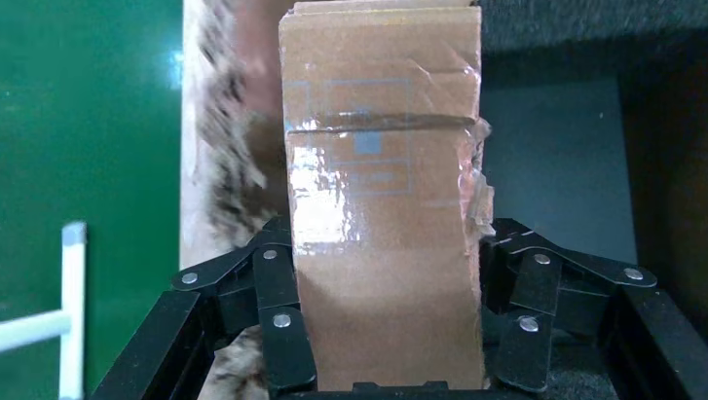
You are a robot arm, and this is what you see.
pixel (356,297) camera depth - 12.1 cm
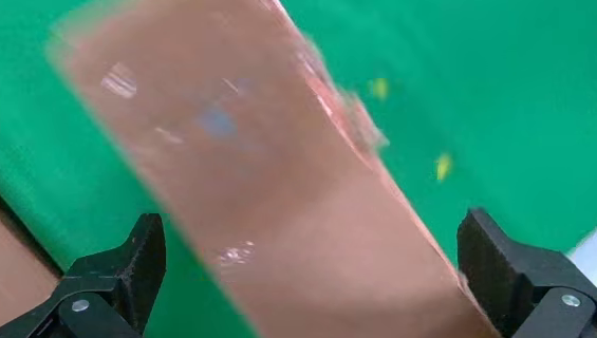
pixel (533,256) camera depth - 12.6 cm
